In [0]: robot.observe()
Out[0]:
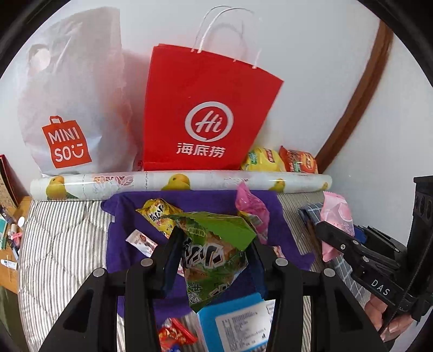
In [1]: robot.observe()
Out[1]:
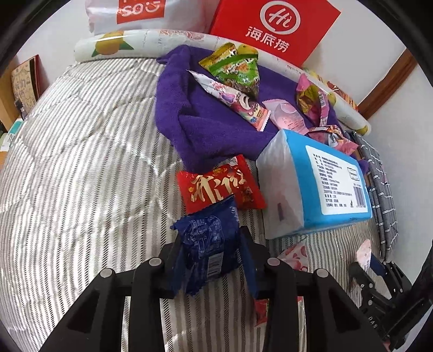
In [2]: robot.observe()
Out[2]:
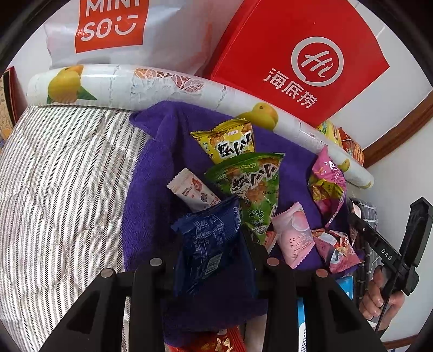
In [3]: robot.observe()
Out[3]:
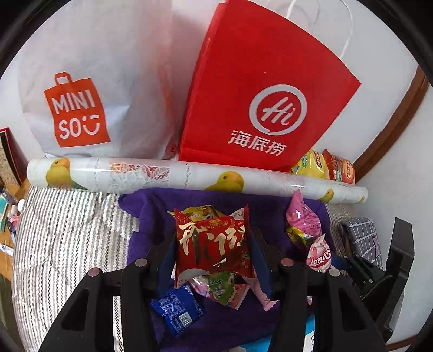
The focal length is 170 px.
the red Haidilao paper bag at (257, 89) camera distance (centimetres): 16.6
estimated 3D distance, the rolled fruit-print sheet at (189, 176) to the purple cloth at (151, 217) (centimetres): 7.0
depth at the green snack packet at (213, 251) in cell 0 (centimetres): 9.9
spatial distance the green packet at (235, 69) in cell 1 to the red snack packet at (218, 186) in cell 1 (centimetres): 15.2
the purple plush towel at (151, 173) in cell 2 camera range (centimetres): 12.0
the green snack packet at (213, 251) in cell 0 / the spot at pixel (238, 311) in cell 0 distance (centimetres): 14.8
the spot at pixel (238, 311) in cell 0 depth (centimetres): 17.4
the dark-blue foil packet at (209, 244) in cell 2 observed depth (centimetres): 9.8
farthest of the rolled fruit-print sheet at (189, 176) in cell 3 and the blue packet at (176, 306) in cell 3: rolled fruit-print sheet
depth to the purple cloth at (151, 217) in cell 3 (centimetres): 18.9
